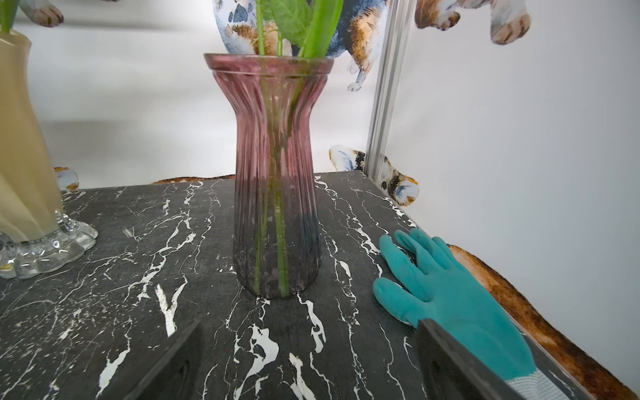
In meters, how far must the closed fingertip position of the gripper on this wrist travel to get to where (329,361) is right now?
0.13

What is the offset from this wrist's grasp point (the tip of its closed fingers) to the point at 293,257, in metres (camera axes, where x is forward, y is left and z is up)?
(0.130, 0.022, 0.000)

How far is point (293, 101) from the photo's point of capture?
6.29 inches

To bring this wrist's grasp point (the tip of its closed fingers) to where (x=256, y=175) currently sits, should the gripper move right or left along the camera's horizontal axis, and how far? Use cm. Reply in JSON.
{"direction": "left", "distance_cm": 5.1}

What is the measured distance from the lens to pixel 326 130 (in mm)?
534

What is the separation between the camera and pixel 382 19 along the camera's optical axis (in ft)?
1.43

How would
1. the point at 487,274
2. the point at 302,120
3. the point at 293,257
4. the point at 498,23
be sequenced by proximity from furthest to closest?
the point at 487,274, the point at 498,23, the point at 293,257, the point at 302,120

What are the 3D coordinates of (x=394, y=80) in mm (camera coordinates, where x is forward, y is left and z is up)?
(470, -177, 240)

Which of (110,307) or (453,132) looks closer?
(110,307)

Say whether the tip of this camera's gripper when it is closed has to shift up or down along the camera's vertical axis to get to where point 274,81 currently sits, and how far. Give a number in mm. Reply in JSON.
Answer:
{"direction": "up", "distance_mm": 125}

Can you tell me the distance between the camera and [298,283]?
9.38 inches

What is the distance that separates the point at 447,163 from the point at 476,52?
14.8 centimetres

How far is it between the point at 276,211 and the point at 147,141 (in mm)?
410

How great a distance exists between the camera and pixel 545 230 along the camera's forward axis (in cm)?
25.0

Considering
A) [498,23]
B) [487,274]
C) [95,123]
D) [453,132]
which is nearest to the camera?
[498,23]

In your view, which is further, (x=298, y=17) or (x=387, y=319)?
(x=387, y=319)

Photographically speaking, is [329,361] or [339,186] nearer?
[329,361]

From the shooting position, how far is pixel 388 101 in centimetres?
49.0

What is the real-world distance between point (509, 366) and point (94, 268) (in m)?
0.45

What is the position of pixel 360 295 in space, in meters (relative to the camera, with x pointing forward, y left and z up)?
(0.254, -0.057, -0.098)

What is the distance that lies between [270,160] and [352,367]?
180 mm

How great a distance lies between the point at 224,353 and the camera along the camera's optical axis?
0.656 ft

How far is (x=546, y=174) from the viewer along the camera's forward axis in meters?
0.25

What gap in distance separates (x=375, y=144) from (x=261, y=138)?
42.5 centimetres

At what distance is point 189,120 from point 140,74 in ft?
0.33

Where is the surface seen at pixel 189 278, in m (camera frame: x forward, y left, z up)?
(0.266, 0.143, -0.084)

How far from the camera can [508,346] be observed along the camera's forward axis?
8.10 inches
